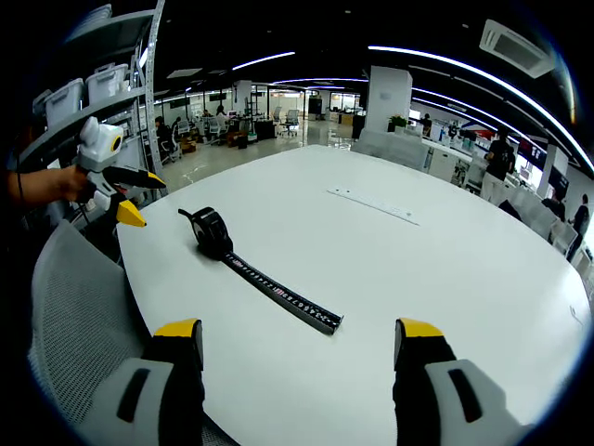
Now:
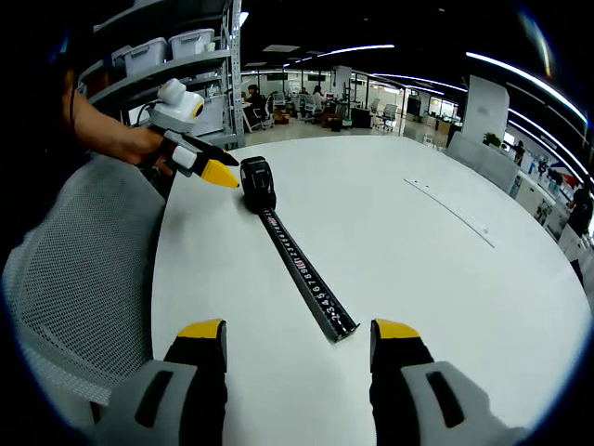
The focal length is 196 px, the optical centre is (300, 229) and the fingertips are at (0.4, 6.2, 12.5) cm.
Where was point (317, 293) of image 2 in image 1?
[303, 307]
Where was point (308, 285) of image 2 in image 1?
[294, 305]
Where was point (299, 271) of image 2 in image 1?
[282, 297]
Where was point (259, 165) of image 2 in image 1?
[212, 217]
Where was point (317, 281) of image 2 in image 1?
[298, 298]
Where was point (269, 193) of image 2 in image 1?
[226, 239]
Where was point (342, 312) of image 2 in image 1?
[327, 313]
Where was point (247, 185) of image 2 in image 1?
[204, 237]
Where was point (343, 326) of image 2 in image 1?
[333, 322]
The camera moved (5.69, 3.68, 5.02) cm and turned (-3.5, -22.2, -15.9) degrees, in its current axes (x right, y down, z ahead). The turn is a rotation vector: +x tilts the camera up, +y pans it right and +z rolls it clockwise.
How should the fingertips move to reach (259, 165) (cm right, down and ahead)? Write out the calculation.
In image 1: (212, 217)
Lens distortion: too large to triangulate
Depth ~ 30.7 cm
Right of the camera ~ -6.8 cm
Down from the camera ~ -10.5 cm
From the fingertips = (right, down, depth) - fingertips = (-6.8, -10.5, 30.7) - (0.4, 6.2, 12.5) = (-7.2, -16.7, 18.2) cm
If I closed now, would that point be between the fingertips? no
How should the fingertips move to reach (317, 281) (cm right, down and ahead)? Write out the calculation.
In image 1: (298, 298)
Lens distortion: small
With the camera's turn undone = (298, 298) rotated by (3.5, 22.2, 15.9) degrees = (357, 296)
Parallax in x = 357 - 317 = 40 px
Pixels from centre = 357 - 300 = 57 px
Depth = (focal length * move right - pixels from centre * move ahead) / parallax = (196 * 5.69 - 57 * 5.02) / 40 = (1115.24 - 286.14) / 40 = 829.1 / 40 = 20.7 cm
Right of the camera = (x - centre x) * depth / focal length = (317 - 300) * 20.7 / 196 = 1.8 cm
Down from the camera = (y - centre y) * depth / focal length = (281 - 229) * 20.7 / 196 = 5.5 cm
From the fingertips = (right, down, depth) - fingertips = (1.8, 5.5, 20.7) - (0.4, 6.2, 12.5) = (1.4, -0.7, 8.2) cm
If I closed now, would that point be between the fingertips? no
